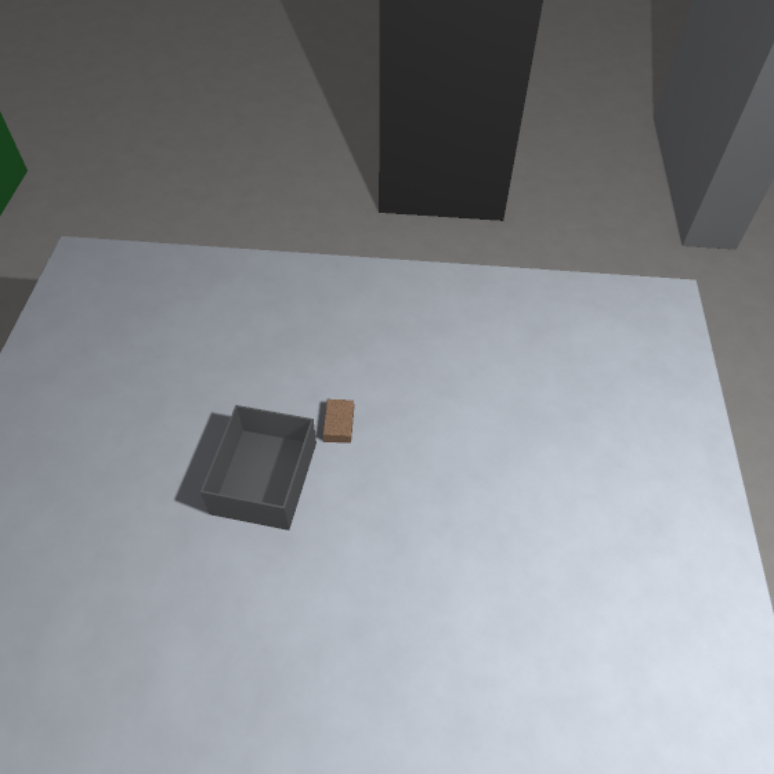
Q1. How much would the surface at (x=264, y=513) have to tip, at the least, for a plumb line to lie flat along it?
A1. 0 deg.

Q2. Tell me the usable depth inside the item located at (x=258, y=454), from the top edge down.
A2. 6.3 centimetres.

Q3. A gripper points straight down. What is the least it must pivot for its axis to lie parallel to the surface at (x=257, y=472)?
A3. 90 deg.

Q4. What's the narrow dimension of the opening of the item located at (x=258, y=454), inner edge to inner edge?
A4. 11.0 centimetres.

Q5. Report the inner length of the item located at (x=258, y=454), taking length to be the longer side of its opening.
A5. 13.8 centimetres.

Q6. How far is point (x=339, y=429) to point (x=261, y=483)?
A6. 13.6 centimetres.

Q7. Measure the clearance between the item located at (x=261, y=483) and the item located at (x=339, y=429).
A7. 1.1 centimetres.

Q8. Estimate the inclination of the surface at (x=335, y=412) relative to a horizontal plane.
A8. 0 deg.

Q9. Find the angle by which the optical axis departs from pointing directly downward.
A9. 36 deg.

